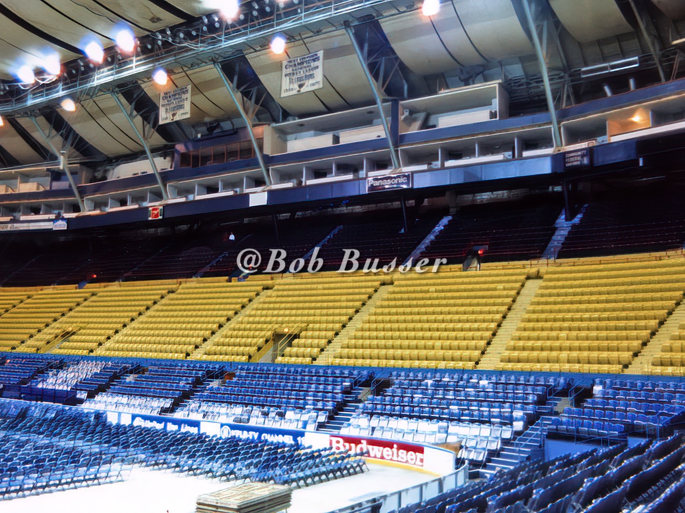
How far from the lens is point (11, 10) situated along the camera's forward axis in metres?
25.3

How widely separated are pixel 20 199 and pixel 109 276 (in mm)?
7604

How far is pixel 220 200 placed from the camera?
100ft

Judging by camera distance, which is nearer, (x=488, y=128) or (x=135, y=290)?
(x=488, y=128)

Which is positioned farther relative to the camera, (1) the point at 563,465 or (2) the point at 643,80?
(2) the point at 643,80

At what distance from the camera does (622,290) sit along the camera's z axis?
19.6 metres

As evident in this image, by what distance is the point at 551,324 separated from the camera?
18.6 meters

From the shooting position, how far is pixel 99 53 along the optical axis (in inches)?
1050

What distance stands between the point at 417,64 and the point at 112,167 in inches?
851

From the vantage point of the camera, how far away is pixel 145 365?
948 inches

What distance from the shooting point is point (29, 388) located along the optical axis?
77.4 ft

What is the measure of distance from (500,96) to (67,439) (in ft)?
67.8

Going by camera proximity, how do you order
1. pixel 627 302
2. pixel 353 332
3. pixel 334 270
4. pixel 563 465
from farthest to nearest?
1. pixel 334 270
2. pixel 353 332
3. pixel 627 302
4. pixel 563 465

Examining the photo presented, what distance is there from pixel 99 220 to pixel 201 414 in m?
20.1

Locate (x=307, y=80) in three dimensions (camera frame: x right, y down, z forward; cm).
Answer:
(-137, -698, 2389)

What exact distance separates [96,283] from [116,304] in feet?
18.1

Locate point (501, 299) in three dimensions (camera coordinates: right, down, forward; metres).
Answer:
(5.65, 1.53, 21.47)

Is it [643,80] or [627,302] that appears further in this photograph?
[643,80]

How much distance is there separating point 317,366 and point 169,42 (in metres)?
16.4

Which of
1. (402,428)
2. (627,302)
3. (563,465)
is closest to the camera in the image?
(563,465)

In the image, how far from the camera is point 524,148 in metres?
27.1

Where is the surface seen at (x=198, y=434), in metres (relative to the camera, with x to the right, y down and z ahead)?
(-3.85, 4.78, 16.18)

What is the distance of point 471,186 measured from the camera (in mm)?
26208
